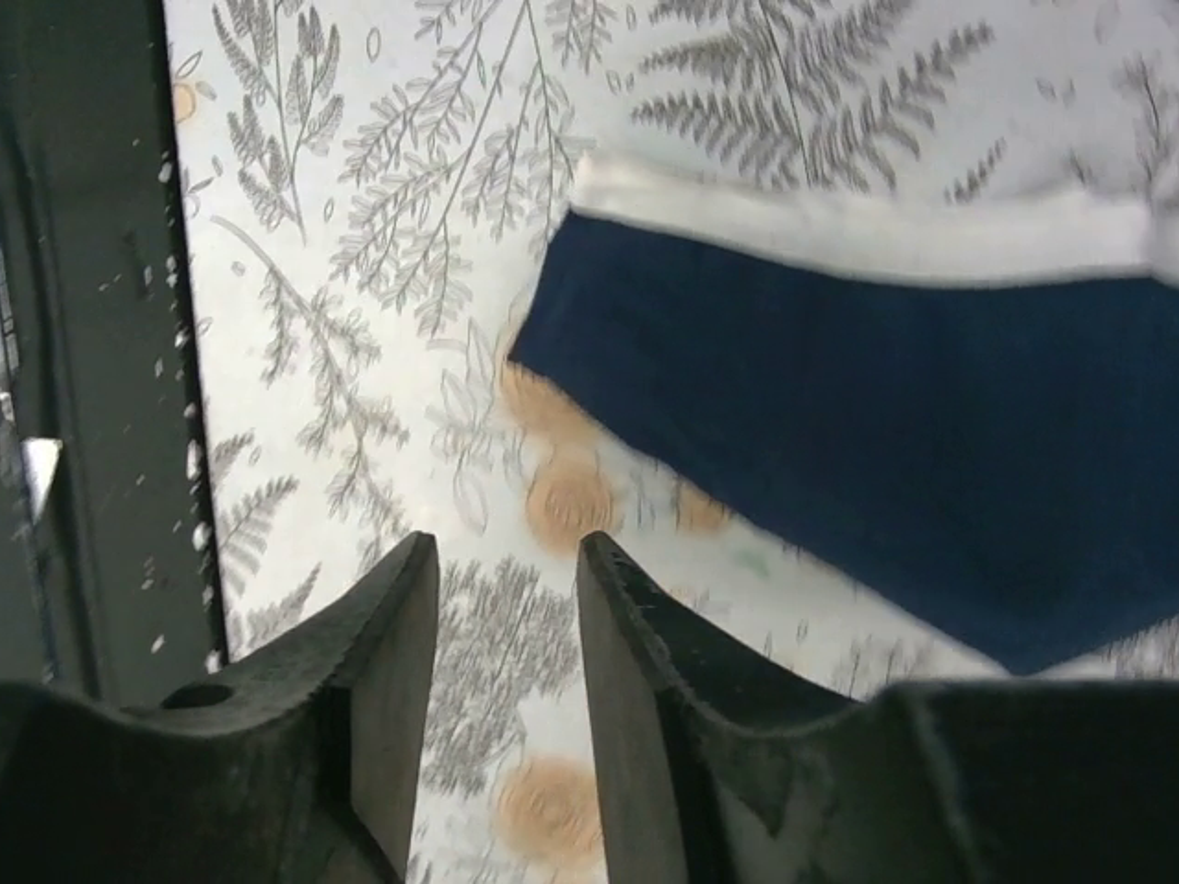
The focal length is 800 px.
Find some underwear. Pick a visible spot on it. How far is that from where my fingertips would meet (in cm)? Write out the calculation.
Where the fingertips would meet: at (506, 549), depth ≈ 14.9 cm
Underwear: at (960, 385), depth ≈ 21.6 cm
Ahead = object depth - fingertip depth = 21.6 - 14.9 = 6.7 cm
Right of the fingertips ≈ 12.4 cm
Down from the fingertips ≈ -3.6 cm
Distance = √(ahead² + right² + down²) = √(6.7² + 12.4² + (-3.6)²) = 14.5 cm
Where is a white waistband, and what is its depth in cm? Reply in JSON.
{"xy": [1074, 234], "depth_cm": 20.9}
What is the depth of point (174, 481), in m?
0.257
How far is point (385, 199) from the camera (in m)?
0.231
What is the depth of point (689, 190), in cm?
21.9
